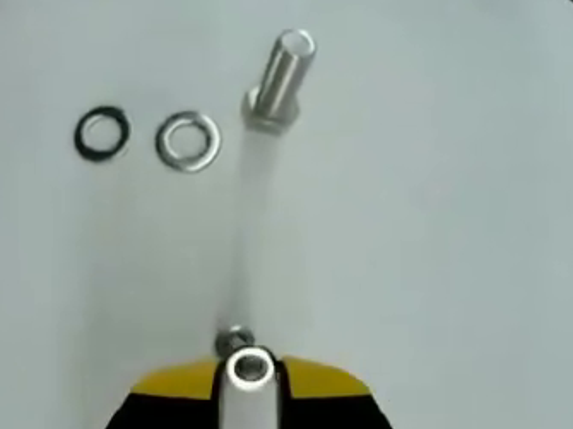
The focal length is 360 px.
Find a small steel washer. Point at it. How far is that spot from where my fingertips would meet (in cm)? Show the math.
Where the fingertips would meet: pixel (248, 368), depth ≈ 12.5 cm
Small steel washer: pixel (178, 161), depth ≈ 19.6 cm
Forward = object depth - fingertip depth = 19.6 - 12.5 = 7.1 cm
Right of the fingertips ≈ -3.6 cm
Down from the fingertips ≈ -8.4 cm
Straight-line distance = √(forward² + right² + down²) = √(7.1² + (-3.6)² + (-8.4)²) = 11.6 cm
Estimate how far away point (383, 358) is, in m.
0.182
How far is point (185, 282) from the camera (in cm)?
18.1
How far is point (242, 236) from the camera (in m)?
0.190
